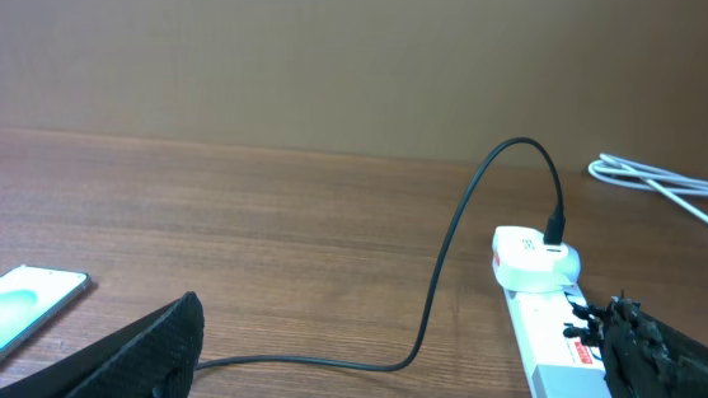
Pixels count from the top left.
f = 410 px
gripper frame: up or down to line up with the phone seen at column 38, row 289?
For pointing at the phone seen at column 38, row 289, the required vertical shift in the gripper frame is down.
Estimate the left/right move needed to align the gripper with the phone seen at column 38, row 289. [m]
The side-to-side move that centers the gripper on the phone seen at column 38, row 289 is 0.287 meters left.
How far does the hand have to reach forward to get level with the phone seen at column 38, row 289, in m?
Only counting the approach direction, the phone seen at column 38, row 289 is forward of the fingertip plane by 0.178 meters.
